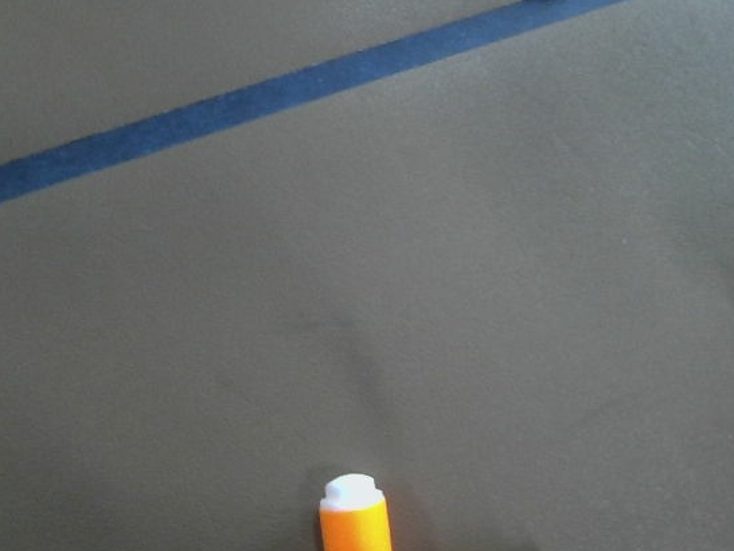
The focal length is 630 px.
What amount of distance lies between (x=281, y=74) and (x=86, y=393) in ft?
0.329

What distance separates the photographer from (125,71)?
175 mm

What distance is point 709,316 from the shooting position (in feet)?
0.578

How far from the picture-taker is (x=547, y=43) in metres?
0.188

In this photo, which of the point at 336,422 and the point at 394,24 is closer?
the point at 336,422

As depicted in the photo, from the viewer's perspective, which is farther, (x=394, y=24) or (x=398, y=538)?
(x=394, y=24)

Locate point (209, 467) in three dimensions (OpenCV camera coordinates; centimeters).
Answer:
(-4.0, 4.8, 15.9)

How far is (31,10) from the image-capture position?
17.6cm

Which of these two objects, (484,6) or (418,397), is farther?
(484,6)

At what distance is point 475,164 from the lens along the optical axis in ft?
0.586

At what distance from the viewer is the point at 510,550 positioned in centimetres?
16.1

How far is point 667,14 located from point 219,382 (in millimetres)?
175

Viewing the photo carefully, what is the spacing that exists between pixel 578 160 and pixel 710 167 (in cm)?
4.1

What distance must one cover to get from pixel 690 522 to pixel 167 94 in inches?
7.25

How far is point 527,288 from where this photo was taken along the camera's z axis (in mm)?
173

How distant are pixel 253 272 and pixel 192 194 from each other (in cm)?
2.7

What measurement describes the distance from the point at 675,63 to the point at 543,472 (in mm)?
130

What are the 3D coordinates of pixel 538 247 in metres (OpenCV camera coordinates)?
(0.049, -0.008, 0.176)

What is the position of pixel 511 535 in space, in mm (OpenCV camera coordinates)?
(37, 67, 162)

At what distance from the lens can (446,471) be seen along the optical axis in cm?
16.3

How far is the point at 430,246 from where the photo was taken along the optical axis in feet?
0.568
